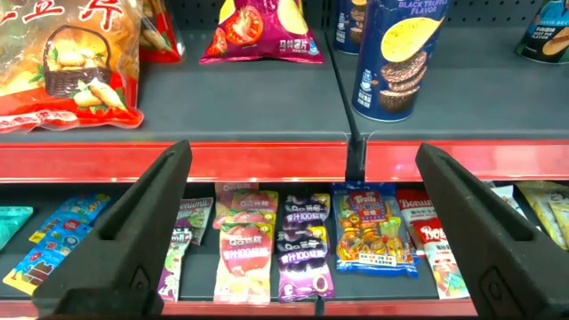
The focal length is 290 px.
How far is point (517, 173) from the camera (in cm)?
27.4
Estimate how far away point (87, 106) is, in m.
0.290
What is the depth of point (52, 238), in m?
0.646
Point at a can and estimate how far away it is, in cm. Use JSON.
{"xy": [402, 26], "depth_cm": 23.3}
